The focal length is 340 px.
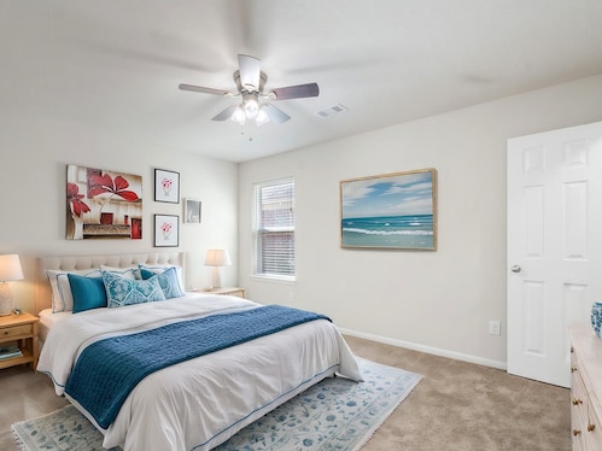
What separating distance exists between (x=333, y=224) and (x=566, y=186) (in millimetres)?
2387

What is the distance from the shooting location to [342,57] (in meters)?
2.50

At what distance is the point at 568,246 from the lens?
9.57 feet

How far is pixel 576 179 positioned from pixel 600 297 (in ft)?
3.12

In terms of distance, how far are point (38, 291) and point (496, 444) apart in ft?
13.5

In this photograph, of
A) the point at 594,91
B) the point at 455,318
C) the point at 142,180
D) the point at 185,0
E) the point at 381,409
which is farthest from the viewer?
the point at 142,180

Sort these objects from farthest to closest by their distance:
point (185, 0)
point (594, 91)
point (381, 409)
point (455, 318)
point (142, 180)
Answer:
point (142, 180) → point (455, 318) → point (594, 91) → point (381, 409) → point (185, 0)

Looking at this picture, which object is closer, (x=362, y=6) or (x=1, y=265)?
(x=362, y=6)

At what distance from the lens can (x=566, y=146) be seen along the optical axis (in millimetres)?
2957

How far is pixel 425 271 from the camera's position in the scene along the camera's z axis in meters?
3.77

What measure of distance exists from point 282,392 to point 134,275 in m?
2.21

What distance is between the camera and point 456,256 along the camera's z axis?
3582mm

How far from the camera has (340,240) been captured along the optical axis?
4.43 m

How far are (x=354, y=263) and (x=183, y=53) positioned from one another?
117 inches

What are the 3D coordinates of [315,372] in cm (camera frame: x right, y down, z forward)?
(11, 118, 269)

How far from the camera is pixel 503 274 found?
331cm

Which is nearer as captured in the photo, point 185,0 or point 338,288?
point 185,0

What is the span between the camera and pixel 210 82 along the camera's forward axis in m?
2.79

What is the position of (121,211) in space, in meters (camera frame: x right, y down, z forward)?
(-2.22, -0.17, 4.04)

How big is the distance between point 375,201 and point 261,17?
256 cm

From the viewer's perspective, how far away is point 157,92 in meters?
2.95

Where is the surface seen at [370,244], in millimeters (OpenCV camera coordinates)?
(831, 232, 4147)

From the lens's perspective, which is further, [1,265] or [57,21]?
[1,265]
